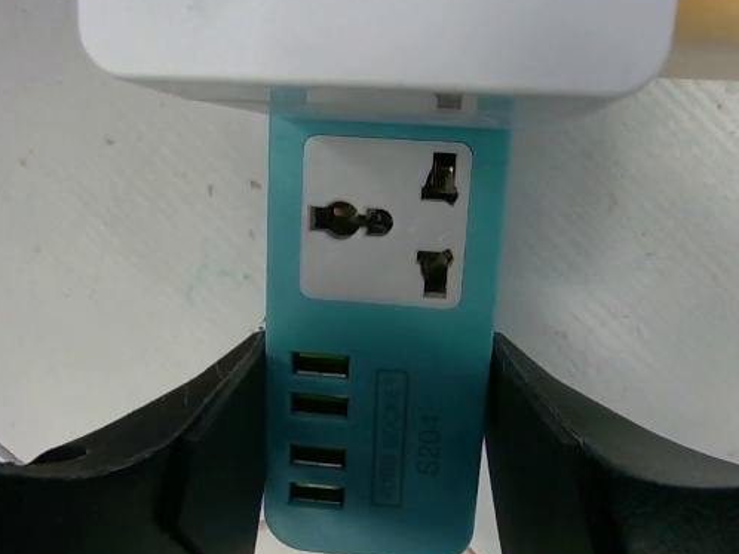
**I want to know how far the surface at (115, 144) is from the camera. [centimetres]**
~18.5cm

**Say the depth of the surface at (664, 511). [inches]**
~2.0in

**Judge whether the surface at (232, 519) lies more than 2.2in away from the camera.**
yep

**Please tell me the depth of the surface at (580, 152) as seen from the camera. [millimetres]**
~150mm

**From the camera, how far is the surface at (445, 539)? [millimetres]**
~129mm

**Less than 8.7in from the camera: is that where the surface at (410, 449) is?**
yep

